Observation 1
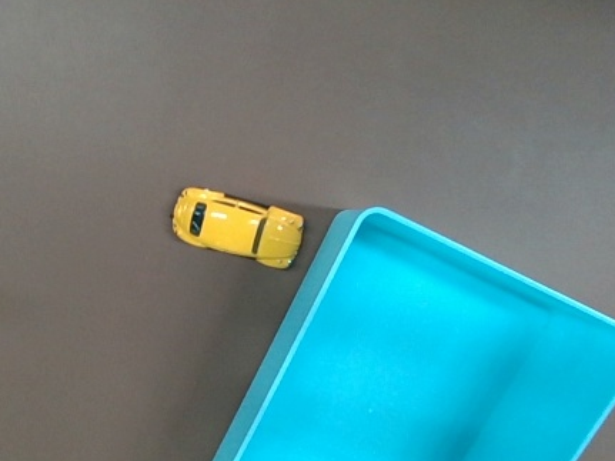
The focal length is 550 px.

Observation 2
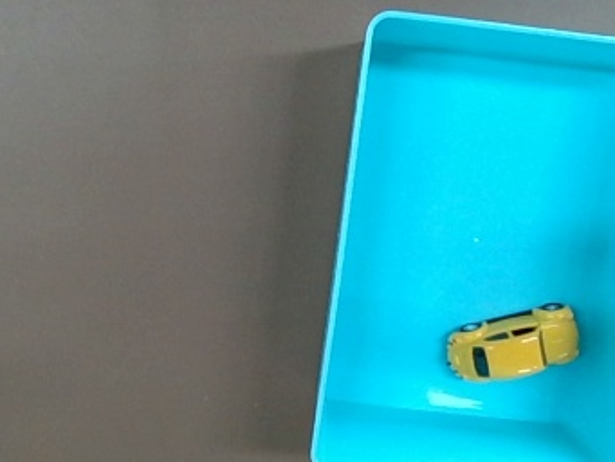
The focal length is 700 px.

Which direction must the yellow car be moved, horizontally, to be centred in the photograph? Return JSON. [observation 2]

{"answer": "left"}

